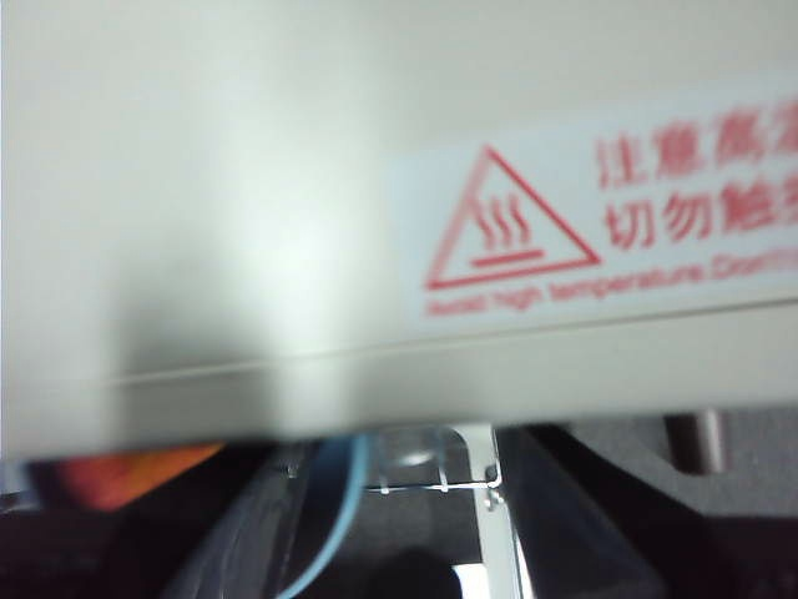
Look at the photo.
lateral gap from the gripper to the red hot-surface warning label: Right by 0.02 m.
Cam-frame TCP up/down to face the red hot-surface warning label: Up.
